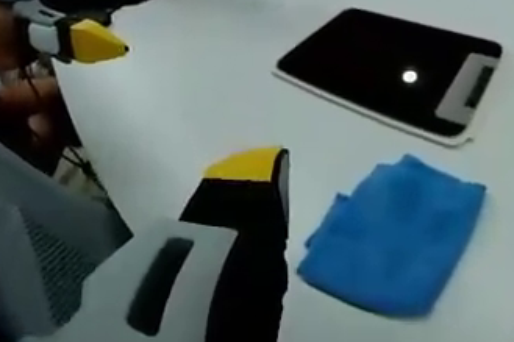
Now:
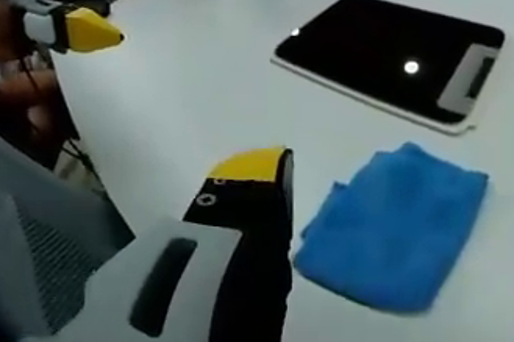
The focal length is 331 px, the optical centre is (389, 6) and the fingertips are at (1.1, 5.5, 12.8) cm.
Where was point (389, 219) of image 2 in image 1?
[390, 230]
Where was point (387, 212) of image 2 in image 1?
[388, 223]
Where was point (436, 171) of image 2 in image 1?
[435, 183]
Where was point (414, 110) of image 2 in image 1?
[413, 123]
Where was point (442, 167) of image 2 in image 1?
[441, 179]
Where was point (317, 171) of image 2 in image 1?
[321, 184]
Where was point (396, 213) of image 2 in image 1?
[396, 224]
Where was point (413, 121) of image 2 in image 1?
[412, 133]
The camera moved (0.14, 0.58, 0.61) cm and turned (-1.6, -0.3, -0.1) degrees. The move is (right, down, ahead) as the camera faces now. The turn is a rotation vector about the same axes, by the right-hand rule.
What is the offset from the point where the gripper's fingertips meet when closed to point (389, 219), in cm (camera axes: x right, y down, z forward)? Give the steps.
Match in image 1: (390, 230)
Lens distortion: too large to triangulate
Estimated depth ~ 18.5 cm
Right of the camera ~ 0.0 cm
Down from the camera ~ 14.0 cm
From the fingertips = (right, down, depth) - fingertips = (0.0, 14.0, 18.5) - (1.1, 5.5, 12.8) = (-1.1, 8.5, 5.7) cm
Between the fingers? no
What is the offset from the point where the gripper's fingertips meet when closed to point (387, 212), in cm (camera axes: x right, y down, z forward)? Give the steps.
Match in image 1: (388, 223)
Lens distortion: too large to triangulate
Estimated depth ~ 18.9 cm
Right of the camera ~ -0.1 cm
Down from the camera ~ 13.7 cm
From the fingertips = (right, down, depth) - fingertips = (-0.1, 13.7, 18.9) - (1.1, 5.5, 12.8) = (-1.2, 8.2, 6.1) cm
Between the fingers? no
